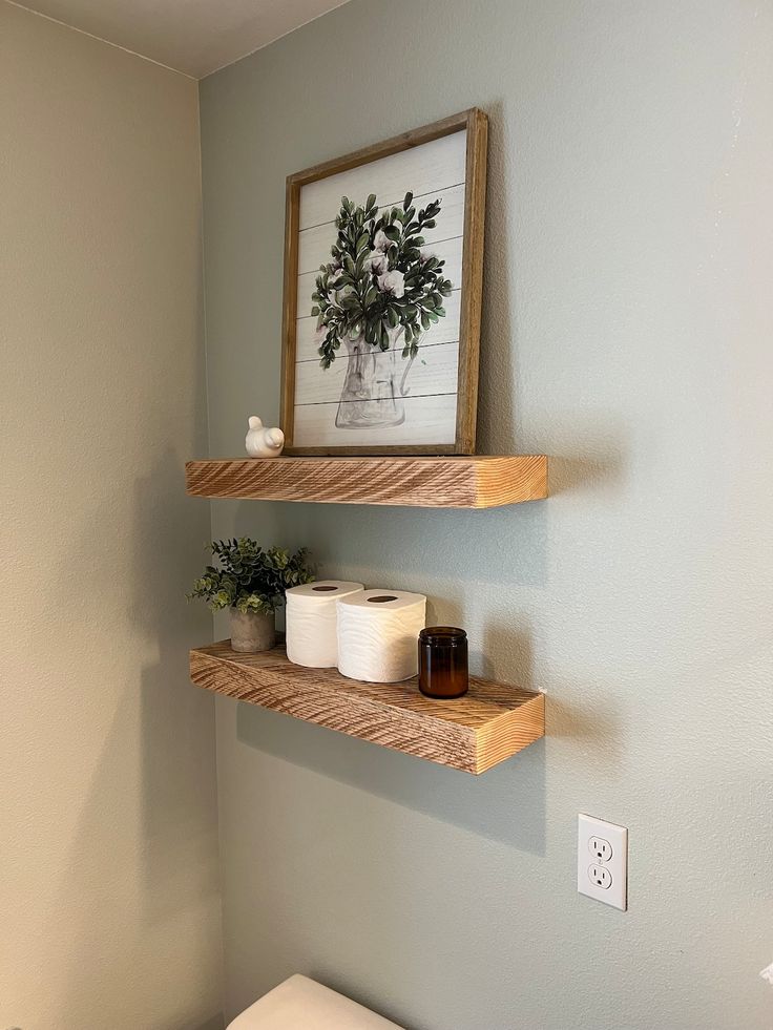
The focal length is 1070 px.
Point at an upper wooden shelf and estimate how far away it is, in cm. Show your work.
Location: (374, 480)
Edges: (188, 477), (544, 480)
Apparent size = √((544 − 188)² + (480 − 477)²) = 356 px
Physical size ≈ 46.3 cm
Depth = focal length × physical size ÷ apparent size = 1070 × 46.3 ÷ 356 = 139.2 cm
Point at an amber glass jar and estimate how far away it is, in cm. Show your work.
Location: (443, 661)
Edges: (441, 626), (444, 698)
Apparent size = √((444 − 441)² + (698 − 626)²) = 72 px
Physical size ≈ 9.5 cm
Depth = focal length × physical size ÷ apparent size = 1070 × 9.5 ÷ 72 = 141.2 cm
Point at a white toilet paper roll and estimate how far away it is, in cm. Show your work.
Location: (379, 635)
Edges: (363, 679), (397, 590)
Apparent size = √((397 − 363)² + (679 − 590)²) = 95 px
Physical size ≈ 13.1 cm
Depth = focal length × physical size ÷ apparent size = 1070 × 13.1 ÷ 95 = 147.5 cm
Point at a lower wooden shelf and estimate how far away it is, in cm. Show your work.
Location: (379, 707)
Edges: (190, 669), (543, 735)
Apparent size = √((543 − 190)² + (735 − 669)²) = 359 px
Physical size ≈ 47.8 cm
Depth = focal length × physical size ÷ apparent size = 1070 × 47.8 ÷ 359 = 142.5 cm
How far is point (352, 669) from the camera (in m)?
1.49
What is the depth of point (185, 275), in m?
1.85
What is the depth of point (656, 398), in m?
1.31
